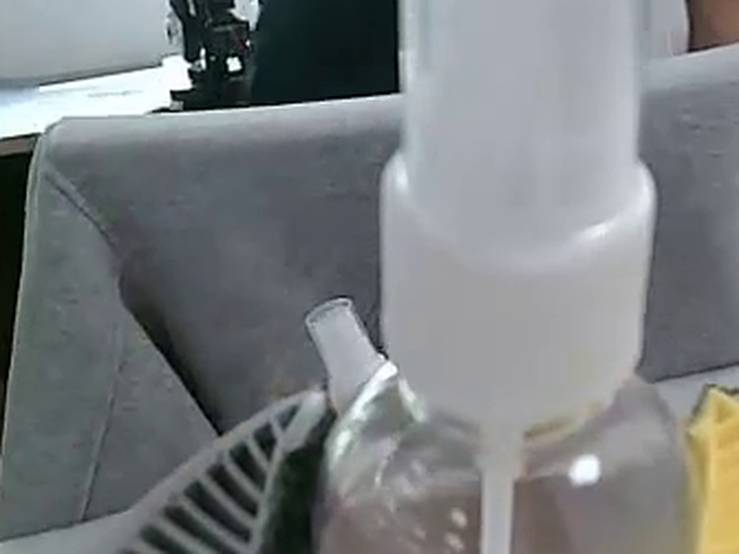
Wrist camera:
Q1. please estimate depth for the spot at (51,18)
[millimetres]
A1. 2039 millimetres

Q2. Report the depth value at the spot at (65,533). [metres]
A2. 0.523 metres

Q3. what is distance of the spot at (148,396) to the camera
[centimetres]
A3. 51.9 centimetres

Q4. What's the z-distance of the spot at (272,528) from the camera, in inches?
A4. 4.0 inches

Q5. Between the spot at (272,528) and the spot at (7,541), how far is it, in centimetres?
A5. 46.5 centimetres

